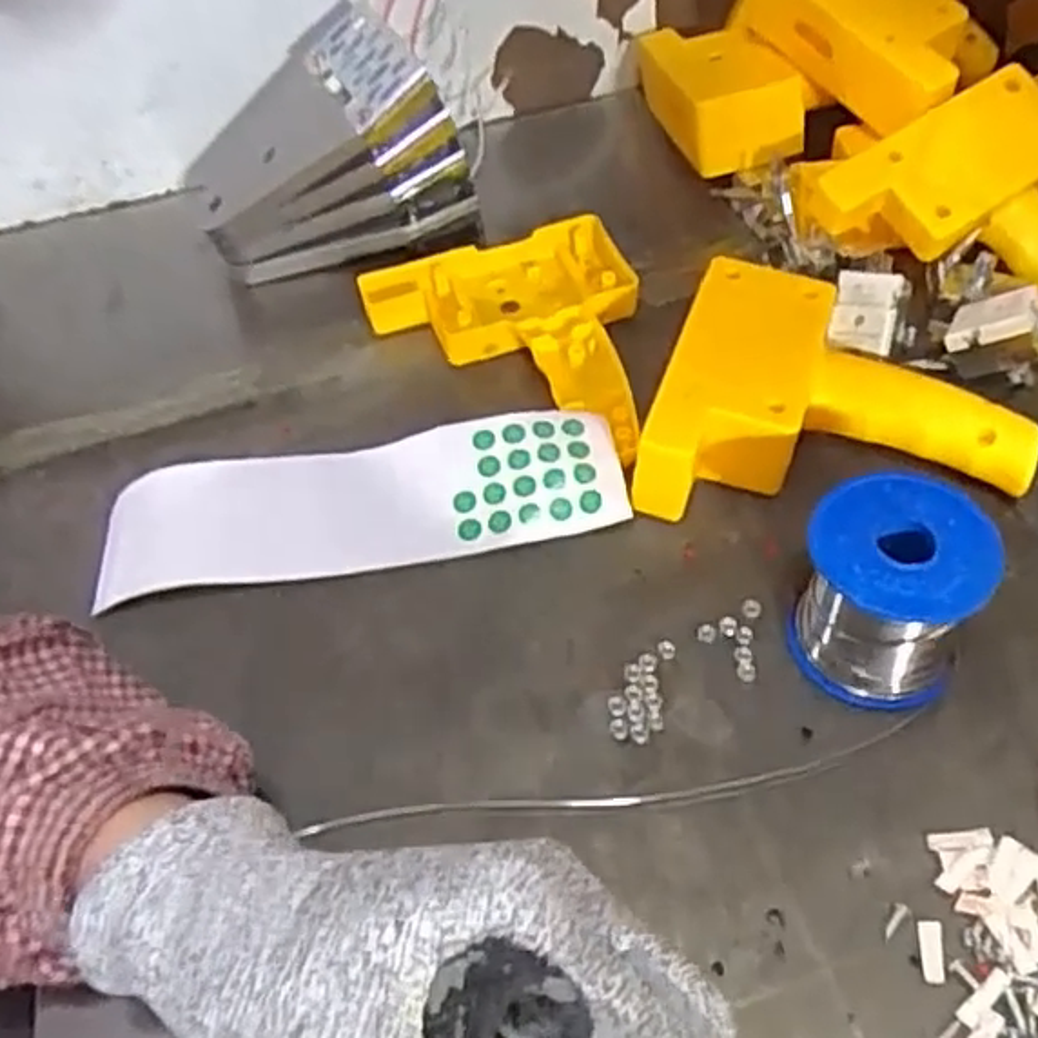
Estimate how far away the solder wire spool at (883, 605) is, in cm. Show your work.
Endpoints: (897, 471), (897, 709)
Actual size ≈ 8.6 cm
Apparent size = 709 - 471 = 238 px
Focal length ≈ 1030 px
Depth = focal length × actual size / apparent size = 1030 × 8.6 / 238 = 37.2 cm
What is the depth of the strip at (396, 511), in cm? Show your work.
Endpoints: (102, 546), (620, 465)
Actual size ≈ 22.3 cm
Apparent size = √((620 - 102)² + (546 - 465)²) = 524 px
Depth = focal length × actual size / apparent size = 1030 × 22.3 / 524 = 43.8 cm
